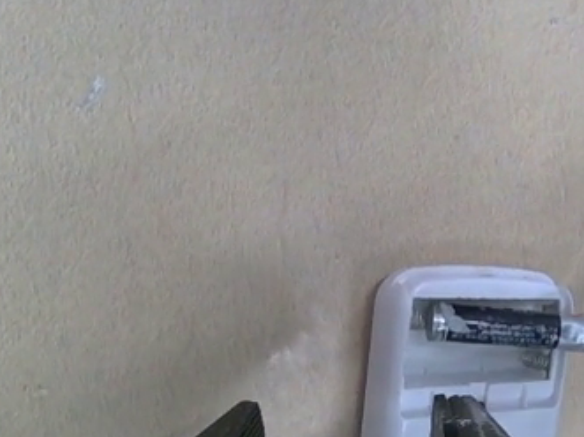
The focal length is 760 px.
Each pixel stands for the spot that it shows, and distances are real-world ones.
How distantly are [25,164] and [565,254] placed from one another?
0.139 m

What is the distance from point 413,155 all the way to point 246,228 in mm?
45

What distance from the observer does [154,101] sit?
163 mm

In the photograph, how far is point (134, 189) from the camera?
0.163 m

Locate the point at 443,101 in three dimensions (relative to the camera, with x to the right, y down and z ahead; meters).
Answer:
(0.038, -0.029, 0.187)

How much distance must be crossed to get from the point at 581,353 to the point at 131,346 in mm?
128

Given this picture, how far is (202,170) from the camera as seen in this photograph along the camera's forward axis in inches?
6.62

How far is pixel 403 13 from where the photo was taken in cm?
18.1

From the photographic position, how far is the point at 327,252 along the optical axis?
18.1cm

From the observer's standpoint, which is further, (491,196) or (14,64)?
(491,196)

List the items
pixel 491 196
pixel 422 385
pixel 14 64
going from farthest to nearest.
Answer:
pixel 491 196 → pixel 422 385 → pixel 14 64

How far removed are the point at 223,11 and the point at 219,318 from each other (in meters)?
0.066

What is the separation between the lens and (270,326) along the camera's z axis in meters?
0.177

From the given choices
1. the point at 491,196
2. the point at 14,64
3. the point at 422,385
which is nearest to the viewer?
the point at 14,64

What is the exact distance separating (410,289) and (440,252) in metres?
0.022

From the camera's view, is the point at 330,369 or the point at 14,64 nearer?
the point at 14,64

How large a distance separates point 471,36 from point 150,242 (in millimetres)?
92

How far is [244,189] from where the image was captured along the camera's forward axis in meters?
0.172

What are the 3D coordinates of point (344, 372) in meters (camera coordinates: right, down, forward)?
(0.013, 0.038, 0.186)

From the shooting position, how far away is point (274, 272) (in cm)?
17.6

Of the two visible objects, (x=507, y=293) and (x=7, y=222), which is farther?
(x=507, y=293)

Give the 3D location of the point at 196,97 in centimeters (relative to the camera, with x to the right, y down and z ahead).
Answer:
(-1.9, -2.5, 16.6)

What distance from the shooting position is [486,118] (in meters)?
0.192
